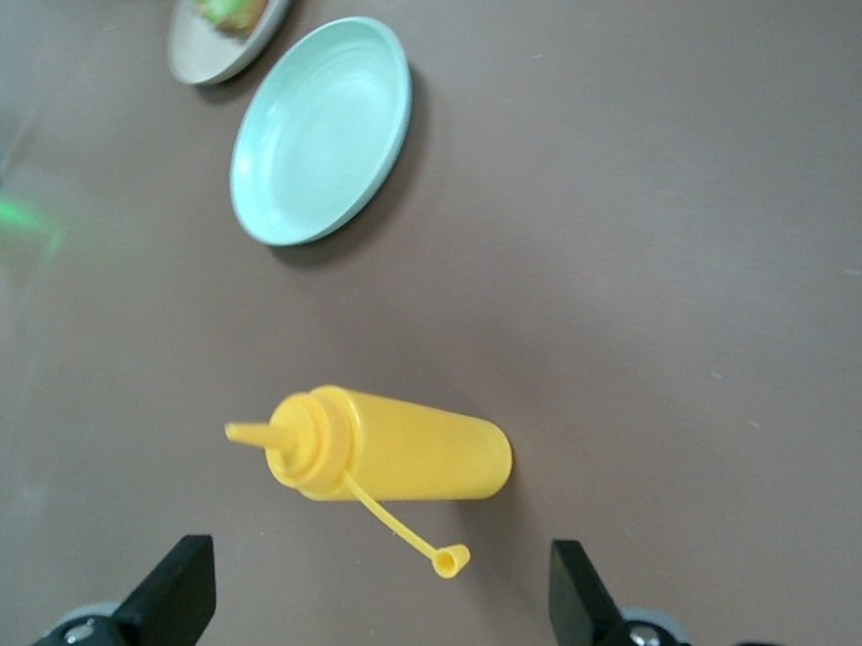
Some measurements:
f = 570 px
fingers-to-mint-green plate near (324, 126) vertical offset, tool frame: Up: 20.8 cm.
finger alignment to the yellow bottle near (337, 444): Left: 2.2 cm, then up: 1.4 cm.
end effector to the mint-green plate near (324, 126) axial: 35.7 cm.
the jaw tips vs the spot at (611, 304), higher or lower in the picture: Lower.
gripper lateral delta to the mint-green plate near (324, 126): Left: 7.3 cm.
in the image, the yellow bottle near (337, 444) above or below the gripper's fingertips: Above.
